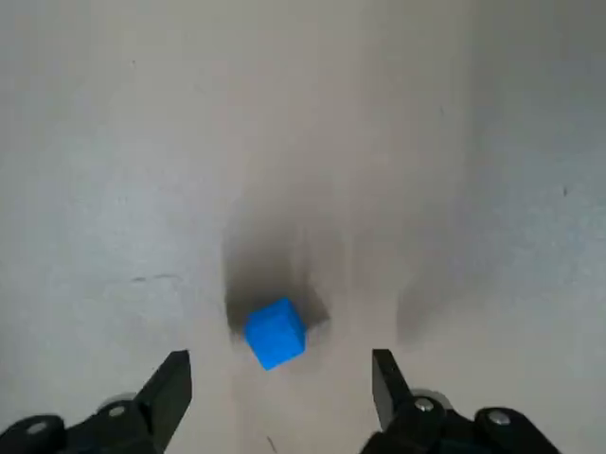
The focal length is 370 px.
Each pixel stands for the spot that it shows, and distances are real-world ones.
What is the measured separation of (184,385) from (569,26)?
0.656ft

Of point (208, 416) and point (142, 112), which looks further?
point (208, 416)

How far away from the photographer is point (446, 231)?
6.27 inches

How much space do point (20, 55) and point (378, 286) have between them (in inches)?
6.91

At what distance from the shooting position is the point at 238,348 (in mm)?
173

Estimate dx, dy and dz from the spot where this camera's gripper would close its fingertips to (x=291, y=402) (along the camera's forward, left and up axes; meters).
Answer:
(0.023, -0.002, -0.031)

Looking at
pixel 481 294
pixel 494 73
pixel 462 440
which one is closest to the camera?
pixel 462 440

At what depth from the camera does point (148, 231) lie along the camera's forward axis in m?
0.16

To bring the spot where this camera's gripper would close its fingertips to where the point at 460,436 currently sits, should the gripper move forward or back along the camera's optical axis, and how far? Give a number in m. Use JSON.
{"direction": "back", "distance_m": 0.062}

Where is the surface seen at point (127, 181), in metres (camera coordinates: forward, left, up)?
(0.155, 0.075, 0.020)

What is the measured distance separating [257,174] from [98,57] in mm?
77

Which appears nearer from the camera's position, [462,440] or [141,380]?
[462,440]

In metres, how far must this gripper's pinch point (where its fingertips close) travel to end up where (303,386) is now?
0.03

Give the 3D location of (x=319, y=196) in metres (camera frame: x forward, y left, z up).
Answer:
(0.157, -0.007, 0.014)

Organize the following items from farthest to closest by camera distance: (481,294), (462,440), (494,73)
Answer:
(481,294), (494,73), (462,440)

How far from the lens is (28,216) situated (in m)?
0.16

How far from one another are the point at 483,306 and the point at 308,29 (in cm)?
14.1

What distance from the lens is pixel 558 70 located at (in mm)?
143

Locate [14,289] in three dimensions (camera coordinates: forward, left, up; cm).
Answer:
(16.8, 13.4, -2.8)

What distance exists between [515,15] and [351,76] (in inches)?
2.60

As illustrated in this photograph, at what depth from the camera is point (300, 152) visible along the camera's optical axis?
0.502 feet

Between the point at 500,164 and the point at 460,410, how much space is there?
120 mm

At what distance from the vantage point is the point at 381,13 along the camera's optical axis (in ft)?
0.46

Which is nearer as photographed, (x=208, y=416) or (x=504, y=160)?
(x=504, y=160)

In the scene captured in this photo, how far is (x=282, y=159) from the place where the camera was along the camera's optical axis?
154mm

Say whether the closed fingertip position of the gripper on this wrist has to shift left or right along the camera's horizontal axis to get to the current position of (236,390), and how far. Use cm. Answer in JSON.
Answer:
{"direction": "left", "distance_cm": 2.5}

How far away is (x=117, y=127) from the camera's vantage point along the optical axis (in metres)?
0.15
